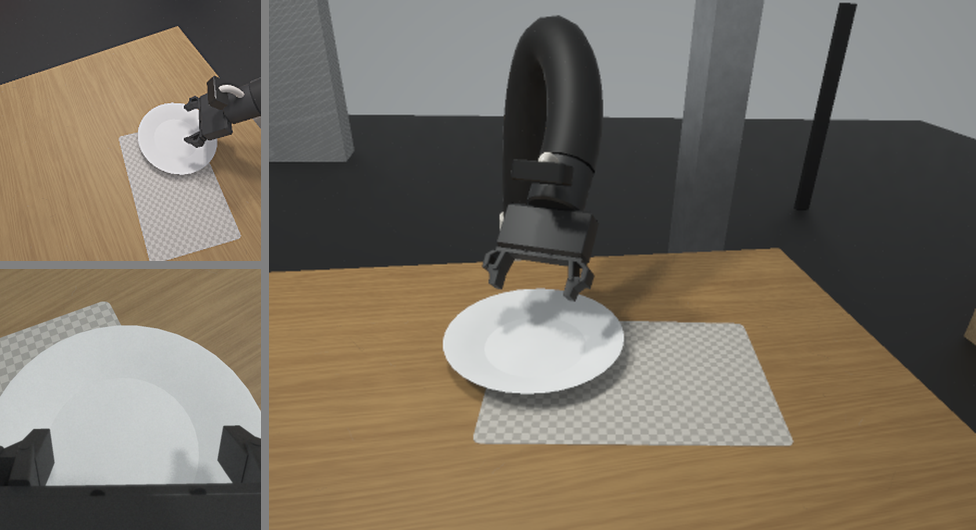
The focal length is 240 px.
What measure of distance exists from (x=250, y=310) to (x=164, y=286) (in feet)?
0.31

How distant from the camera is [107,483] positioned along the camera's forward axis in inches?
7.25

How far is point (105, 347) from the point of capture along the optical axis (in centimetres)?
22.3

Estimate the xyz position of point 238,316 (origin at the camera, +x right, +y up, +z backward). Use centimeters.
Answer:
(11.1, 8.5, -25.2)

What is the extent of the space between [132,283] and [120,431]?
0.18 m

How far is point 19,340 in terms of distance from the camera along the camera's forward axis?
247 millimetres

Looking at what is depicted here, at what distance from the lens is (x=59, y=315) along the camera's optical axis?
0.853ft

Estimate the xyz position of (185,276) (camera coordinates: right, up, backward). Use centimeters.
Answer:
(6.3, 14.0, -27.7)

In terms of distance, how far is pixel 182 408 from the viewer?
0.21m

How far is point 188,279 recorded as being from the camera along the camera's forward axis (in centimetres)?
27.5

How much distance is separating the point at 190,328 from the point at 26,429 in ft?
0.61

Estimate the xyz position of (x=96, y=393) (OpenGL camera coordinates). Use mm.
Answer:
(-32, 5, -215)

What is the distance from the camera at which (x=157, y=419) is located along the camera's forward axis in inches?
8.05

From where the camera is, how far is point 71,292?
0.897ft

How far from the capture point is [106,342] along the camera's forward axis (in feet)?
0.73
